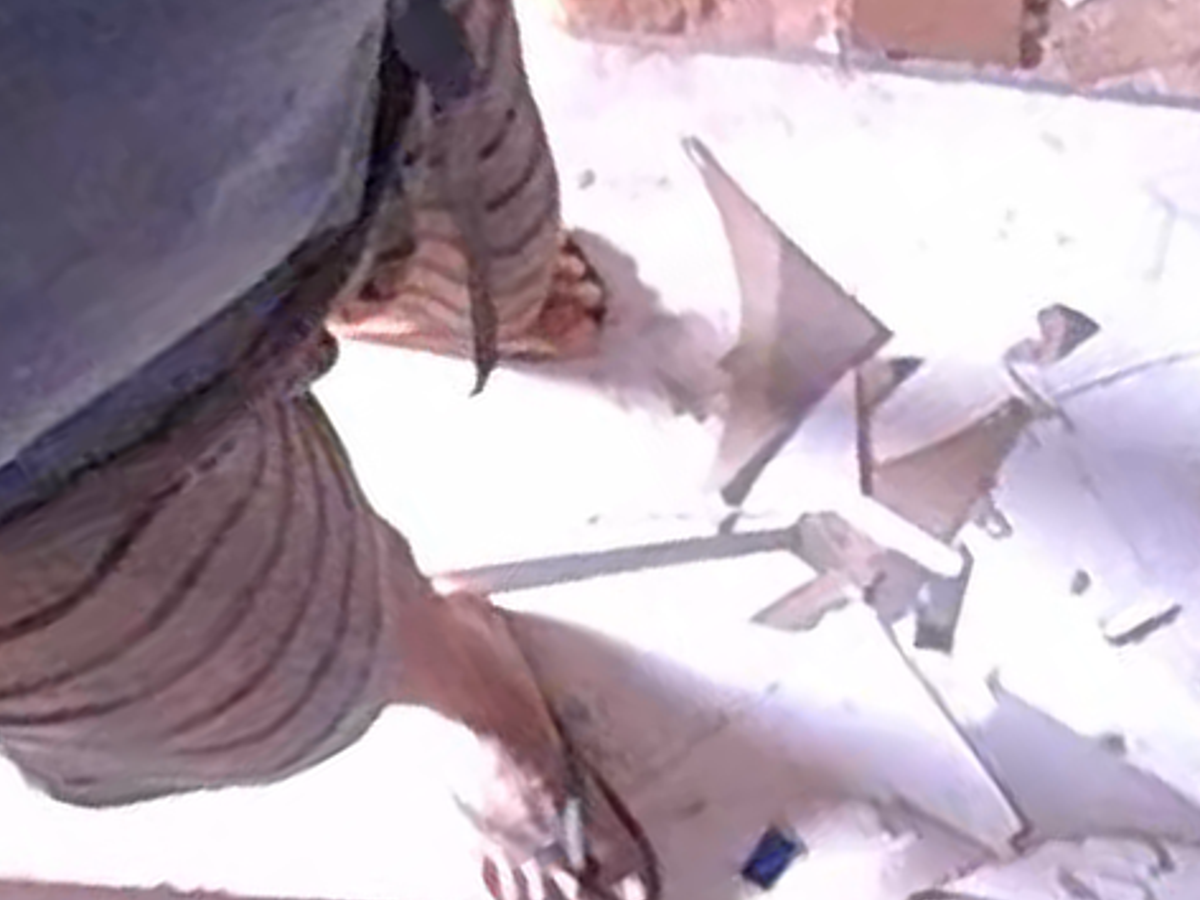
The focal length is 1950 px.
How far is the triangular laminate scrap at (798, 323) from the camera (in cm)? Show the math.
Opposite edges: (698, 140), (731, 509)
True size ≈ 27.6 cm
Apparent size = sqrt((731 - 698)^2 + (509 - 140)^2) = 370 px
Distance = focal length * true size / apparent size = 1950 * 27.6 / 370 = 145.5 cm
